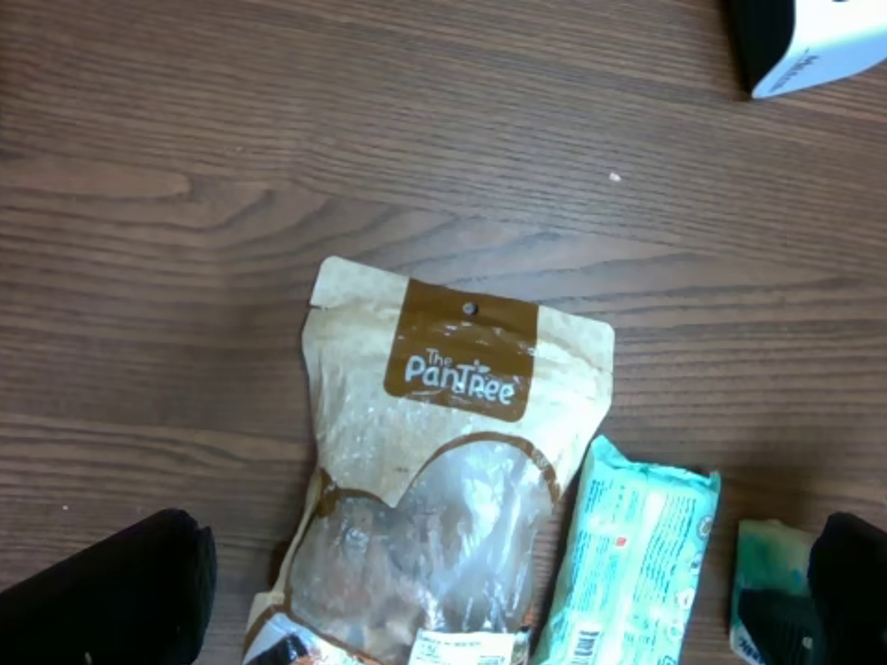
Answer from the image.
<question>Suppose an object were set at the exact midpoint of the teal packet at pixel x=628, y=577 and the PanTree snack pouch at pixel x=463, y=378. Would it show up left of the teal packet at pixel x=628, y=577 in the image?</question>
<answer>Yes.</answer>
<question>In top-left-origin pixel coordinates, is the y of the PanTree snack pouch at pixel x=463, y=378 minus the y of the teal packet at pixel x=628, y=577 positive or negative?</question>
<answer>Negative.</answer>
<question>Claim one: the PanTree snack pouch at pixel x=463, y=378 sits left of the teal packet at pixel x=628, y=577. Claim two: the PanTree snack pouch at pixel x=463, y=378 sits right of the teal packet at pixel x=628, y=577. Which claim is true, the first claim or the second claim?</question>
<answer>The first claim.</answer>
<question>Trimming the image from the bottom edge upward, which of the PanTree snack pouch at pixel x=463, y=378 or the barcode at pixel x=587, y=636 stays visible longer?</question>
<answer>The PanTree snack pouch.</answer>
